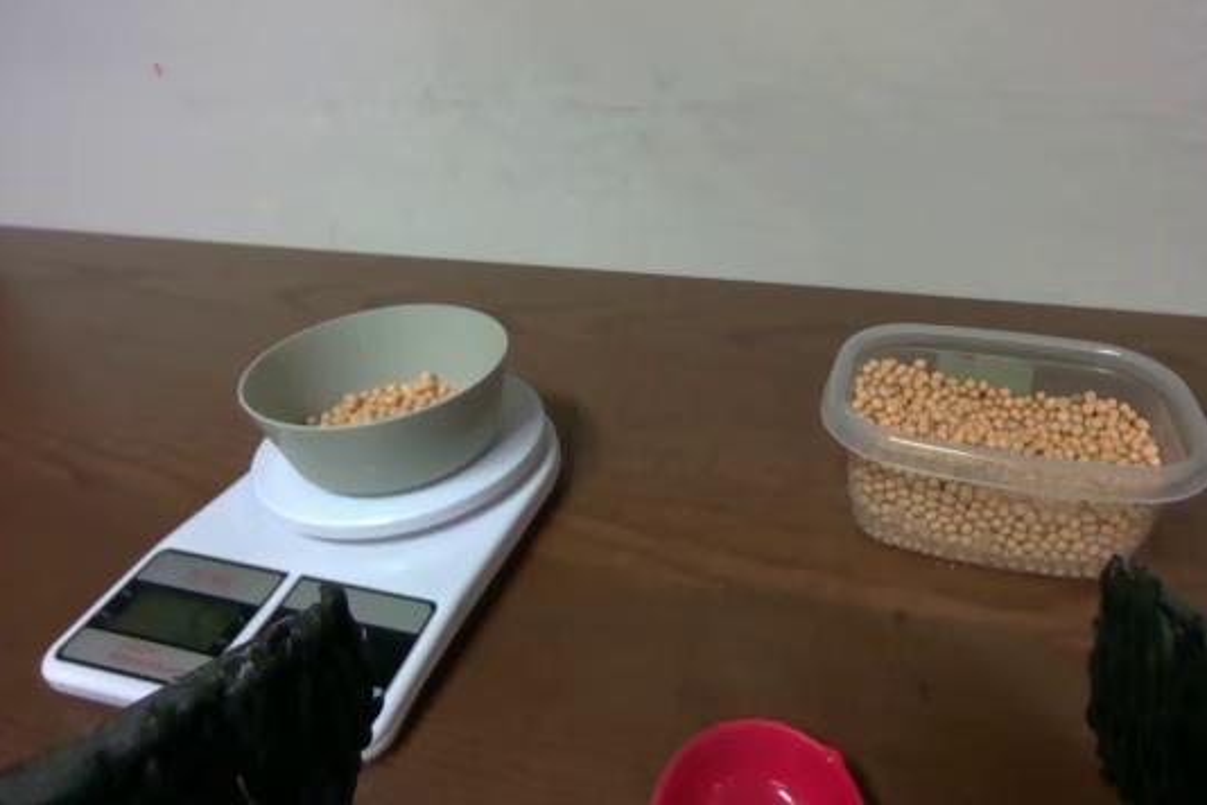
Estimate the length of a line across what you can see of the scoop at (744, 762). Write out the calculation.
Physical size ≈ 5.2 cm
Endpoints: (672, 762), (841, 762)
Size in pixels = 841 - 672 = 169 px
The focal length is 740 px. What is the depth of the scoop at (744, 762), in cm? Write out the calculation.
Depth = focal length · physical size / size in pixels = 740 · 5.2 / 169 = 22.8 cm
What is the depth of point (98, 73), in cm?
68.4
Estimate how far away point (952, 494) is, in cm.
31.0
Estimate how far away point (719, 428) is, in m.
0.442
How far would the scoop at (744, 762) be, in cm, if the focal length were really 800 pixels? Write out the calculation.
Depth = focal length · physical size / size in pixels = 800 · 5.2 / 169 = 24.6 cm
